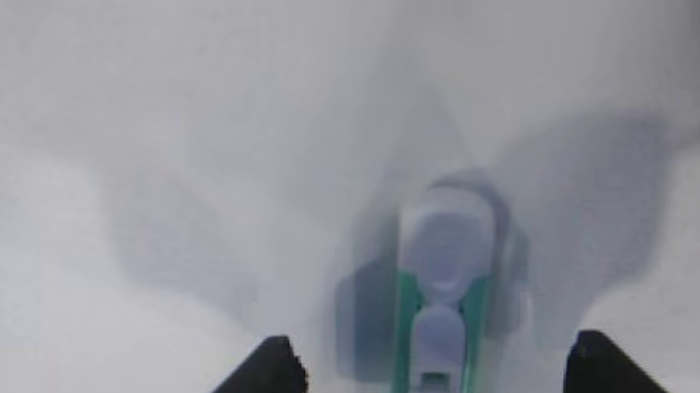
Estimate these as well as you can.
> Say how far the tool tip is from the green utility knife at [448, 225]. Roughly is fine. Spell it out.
two centimetres
